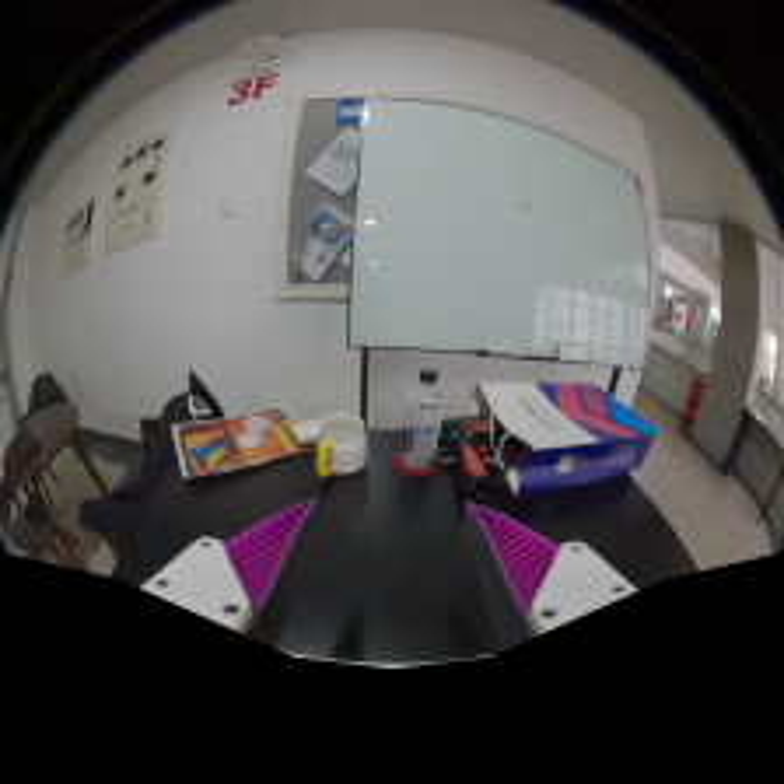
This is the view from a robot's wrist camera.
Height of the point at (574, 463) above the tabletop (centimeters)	5.3
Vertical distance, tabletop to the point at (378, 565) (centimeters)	0.0
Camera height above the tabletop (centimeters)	36.5
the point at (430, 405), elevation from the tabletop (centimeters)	14.4
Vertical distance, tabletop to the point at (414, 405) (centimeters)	14.1
